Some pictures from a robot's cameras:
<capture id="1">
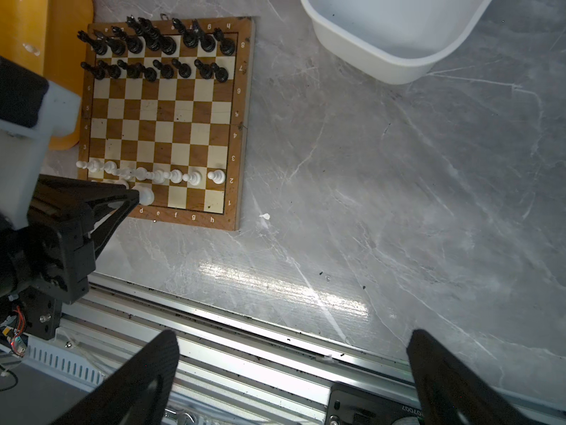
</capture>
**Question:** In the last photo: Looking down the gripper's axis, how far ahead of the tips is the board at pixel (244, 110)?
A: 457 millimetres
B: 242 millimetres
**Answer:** B

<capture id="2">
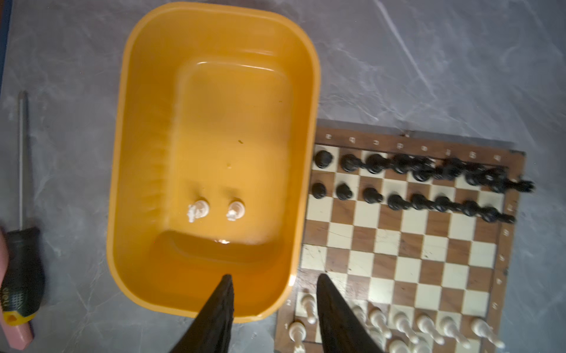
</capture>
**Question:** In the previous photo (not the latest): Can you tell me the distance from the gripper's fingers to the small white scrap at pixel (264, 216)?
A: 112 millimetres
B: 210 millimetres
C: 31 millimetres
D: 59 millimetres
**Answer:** B

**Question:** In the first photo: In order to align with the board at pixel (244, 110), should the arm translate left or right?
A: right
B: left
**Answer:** B

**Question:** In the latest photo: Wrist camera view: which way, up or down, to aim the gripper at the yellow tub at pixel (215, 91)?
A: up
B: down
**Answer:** A

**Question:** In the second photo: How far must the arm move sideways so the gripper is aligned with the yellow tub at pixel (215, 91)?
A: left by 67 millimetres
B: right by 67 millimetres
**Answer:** A

